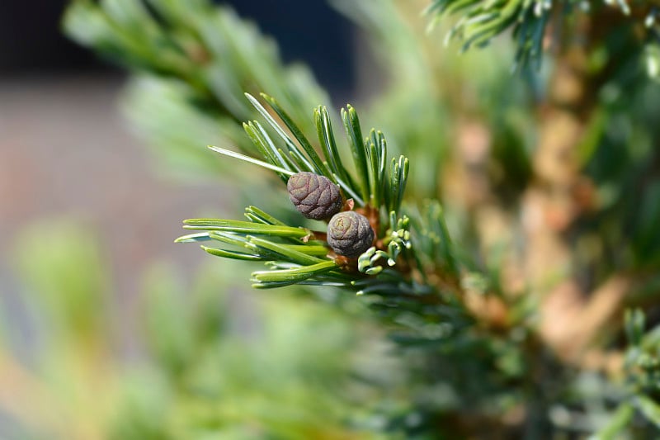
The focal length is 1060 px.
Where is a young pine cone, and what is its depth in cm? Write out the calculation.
Location: (314, 195)
Edges: (289, 180), (338, 210)
Size in pixels = √((338 − 289)² + (210 − 180)²) = 57 px
Real size ≈ 1.1 cm
Depth = focal length × real size ÷ size in pixels = 1060 × 1.1 ÷ 57 = 20.5 cm
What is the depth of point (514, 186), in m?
0.302
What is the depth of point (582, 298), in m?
0.287
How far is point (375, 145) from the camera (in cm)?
20.7
